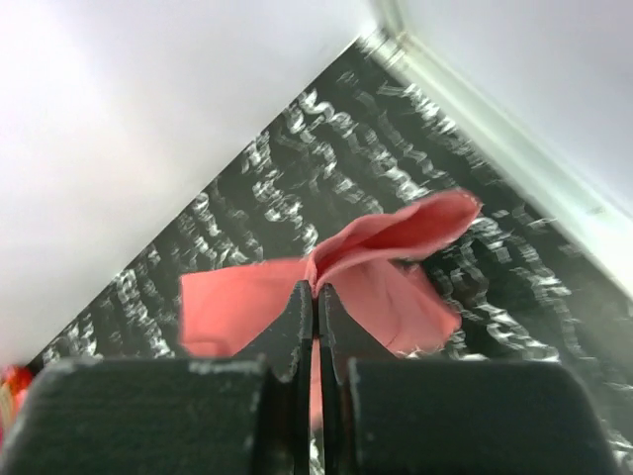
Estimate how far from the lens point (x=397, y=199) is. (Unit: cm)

about 53 centimetres

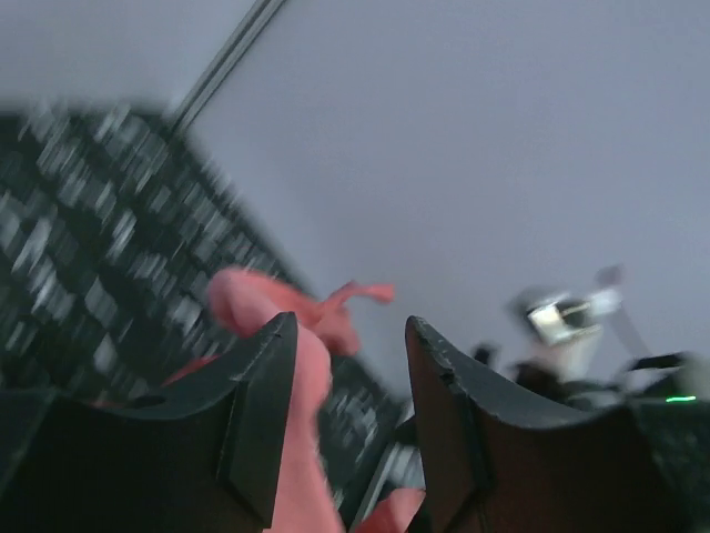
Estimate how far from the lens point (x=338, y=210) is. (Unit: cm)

about 81 centimetres

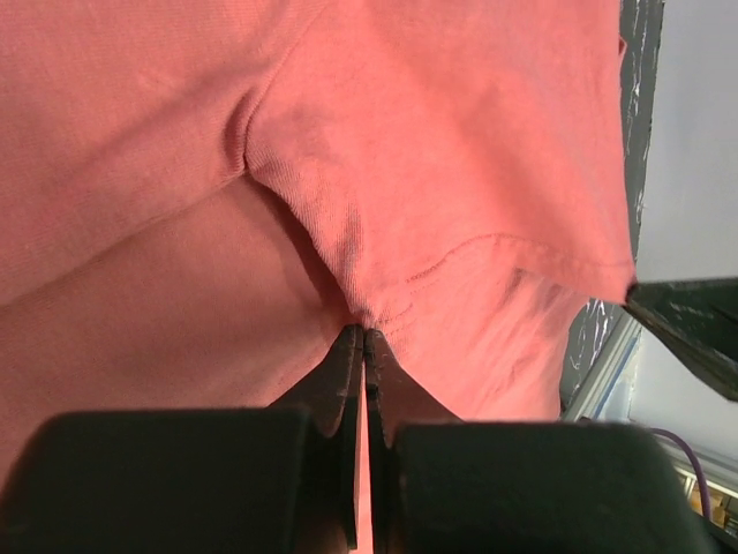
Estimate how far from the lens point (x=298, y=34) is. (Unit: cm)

about 12 centimetres

